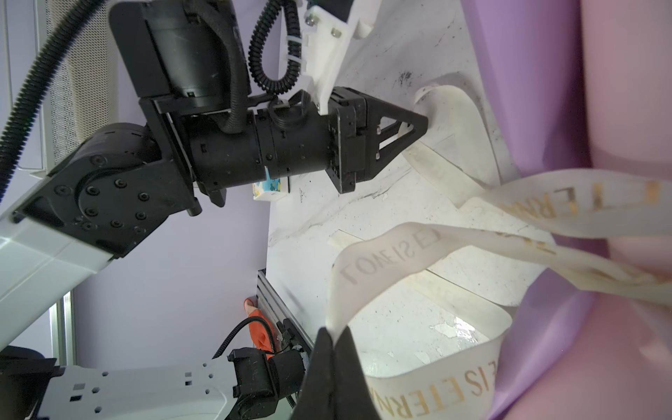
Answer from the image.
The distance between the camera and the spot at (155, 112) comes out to 5.5 inches.
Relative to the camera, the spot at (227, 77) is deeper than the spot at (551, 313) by 1.7 inches.
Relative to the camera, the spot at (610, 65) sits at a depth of 3.4 inches.
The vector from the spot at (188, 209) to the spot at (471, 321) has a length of 9.6 inches.
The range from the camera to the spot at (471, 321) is 7.9 inches.
